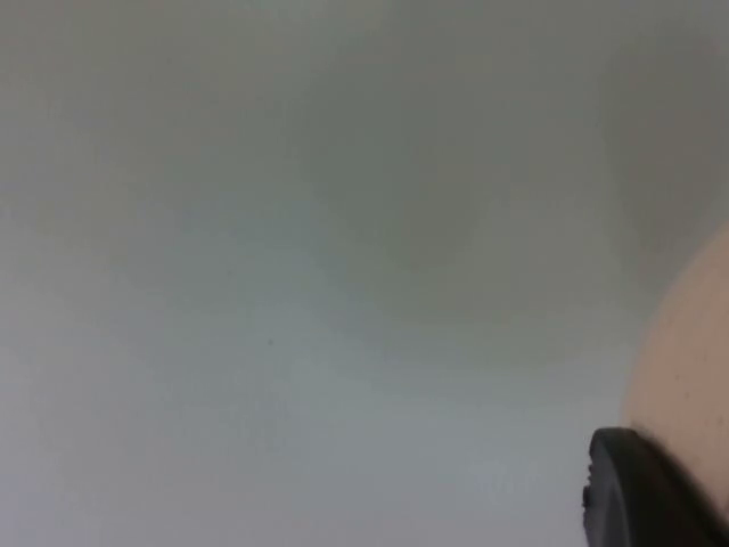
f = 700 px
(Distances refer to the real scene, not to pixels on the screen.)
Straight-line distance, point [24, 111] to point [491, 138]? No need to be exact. ~135 millimeters
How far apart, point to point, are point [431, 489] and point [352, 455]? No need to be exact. ~31 millimeters
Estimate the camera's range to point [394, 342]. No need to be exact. ~227 millimeters
